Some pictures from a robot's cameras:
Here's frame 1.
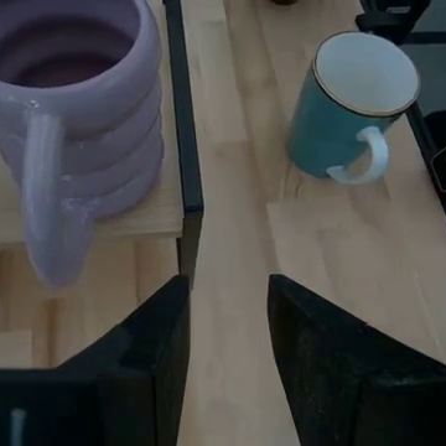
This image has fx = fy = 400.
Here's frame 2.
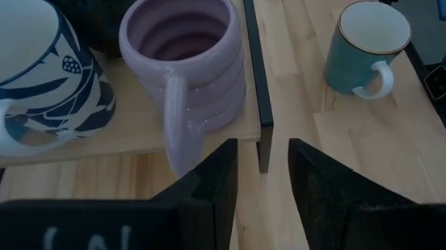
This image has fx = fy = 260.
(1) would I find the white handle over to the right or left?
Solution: right
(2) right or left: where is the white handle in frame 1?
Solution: right
